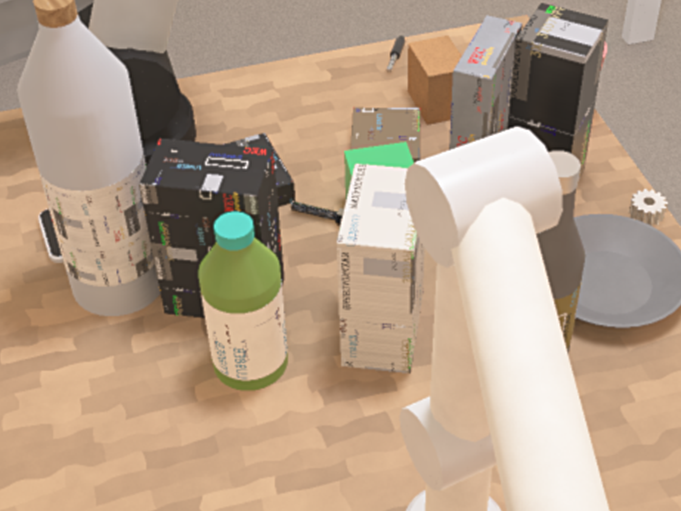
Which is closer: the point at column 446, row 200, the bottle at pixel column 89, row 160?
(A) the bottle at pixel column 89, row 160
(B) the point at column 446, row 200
B
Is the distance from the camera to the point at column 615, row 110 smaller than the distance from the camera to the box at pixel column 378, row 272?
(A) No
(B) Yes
A
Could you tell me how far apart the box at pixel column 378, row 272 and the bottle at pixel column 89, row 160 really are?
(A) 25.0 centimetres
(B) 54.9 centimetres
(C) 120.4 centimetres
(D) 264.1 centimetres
A
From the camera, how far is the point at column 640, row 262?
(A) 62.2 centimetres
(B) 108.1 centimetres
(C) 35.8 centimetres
B
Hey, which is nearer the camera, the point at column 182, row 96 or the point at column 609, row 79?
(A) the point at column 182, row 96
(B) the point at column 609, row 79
A
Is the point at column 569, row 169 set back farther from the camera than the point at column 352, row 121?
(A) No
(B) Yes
A
